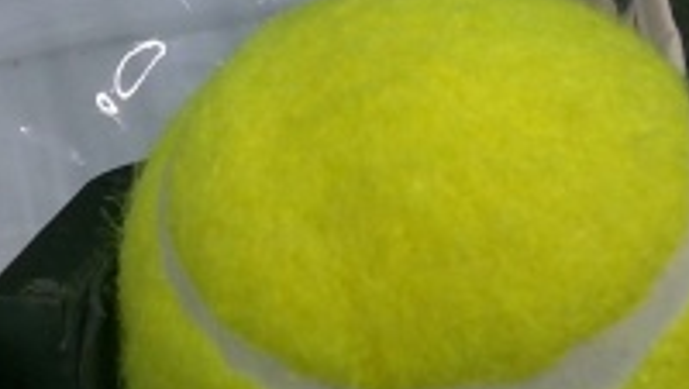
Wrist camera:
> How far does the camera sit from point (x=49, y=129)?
38.0 cm
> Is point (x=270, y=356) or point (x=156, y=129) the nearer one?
point (x=270, y=356)
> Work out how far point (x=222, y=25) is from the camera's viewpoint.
42.6 cm
